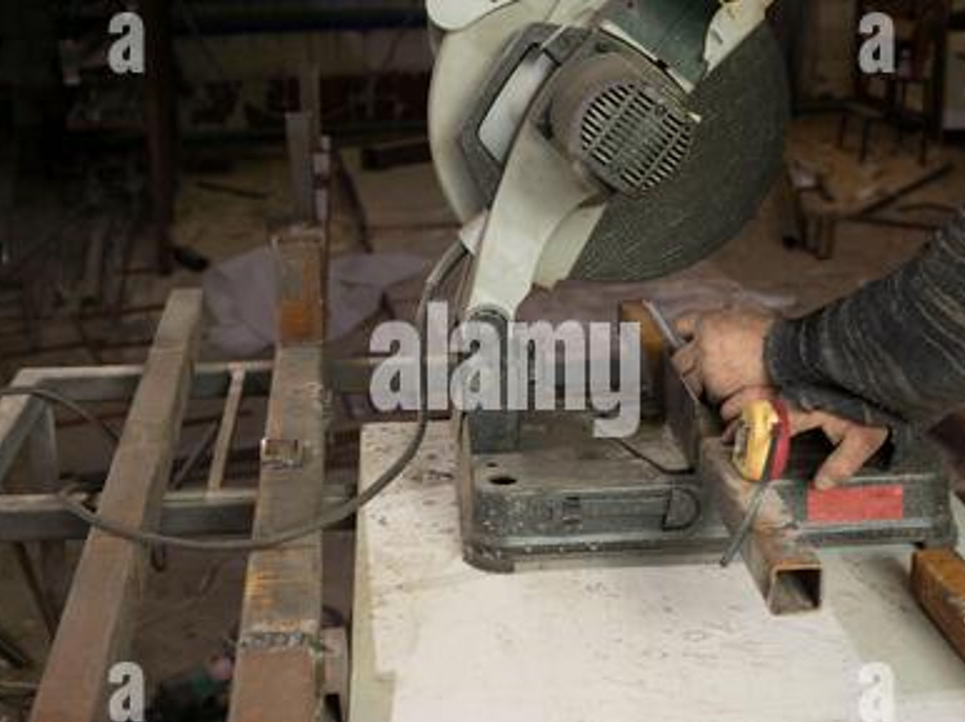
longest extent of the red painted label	0.11 m.
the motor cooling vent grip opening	0.11 m.
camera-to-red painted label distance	2.38 m.
